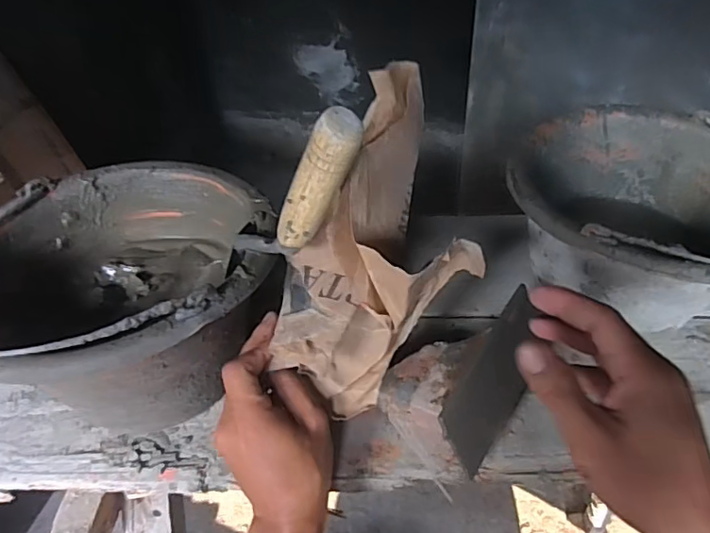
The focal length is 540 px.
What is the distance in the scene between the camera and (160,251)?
56.0 cm

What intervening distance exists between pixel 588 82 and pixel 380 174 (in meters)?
0.947

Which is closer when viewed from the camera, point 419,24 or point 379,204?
point 379,204

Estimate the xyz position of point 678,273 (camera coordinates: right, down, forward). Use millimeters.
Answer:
(245, 5, 395)

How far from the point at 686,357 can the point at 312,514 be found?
0.395 metres

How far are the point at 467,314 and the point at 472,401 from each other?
17.5 cm

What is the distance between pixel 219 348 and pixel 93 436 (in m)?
0.150

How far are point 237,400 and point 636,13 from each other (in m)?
1.148

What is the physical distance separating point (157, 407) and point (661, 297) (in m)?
0.438

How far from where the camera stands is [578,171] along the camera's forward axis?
599 millimetres

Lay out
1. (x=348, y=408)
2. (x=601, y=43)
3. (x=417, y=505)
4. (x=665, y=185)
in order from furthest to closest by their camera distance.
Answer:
(x=417, y=505) → (x=601, y=43) → (x=665, y=185) → (x=348, y=408)

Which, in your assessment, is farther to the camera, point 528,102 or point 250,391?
point 528,102

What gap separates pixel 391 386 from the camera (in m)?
0.490

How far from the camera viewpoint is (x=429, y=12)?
2628mm

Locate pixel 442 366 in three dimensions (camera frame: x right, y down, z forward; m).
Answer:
(0.076, 0.086, 0.463)

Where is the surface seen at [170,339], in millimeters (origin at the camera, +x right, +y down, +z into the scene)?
(-124, 49, 372)

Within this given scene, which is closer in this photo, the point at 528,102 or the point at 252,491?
the point at 252,491

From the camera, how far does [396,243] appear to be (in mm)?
462

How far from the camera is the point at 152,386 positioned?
0.432 m

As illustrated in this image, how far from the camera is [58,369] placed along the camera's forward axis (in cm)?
35.2

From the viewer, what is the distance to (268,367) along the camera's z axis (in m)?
0.415

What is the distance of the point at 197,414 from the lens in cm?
51.1

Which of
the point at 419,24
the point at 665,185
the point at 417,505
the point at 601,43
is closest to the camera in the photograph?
the point at 665,185
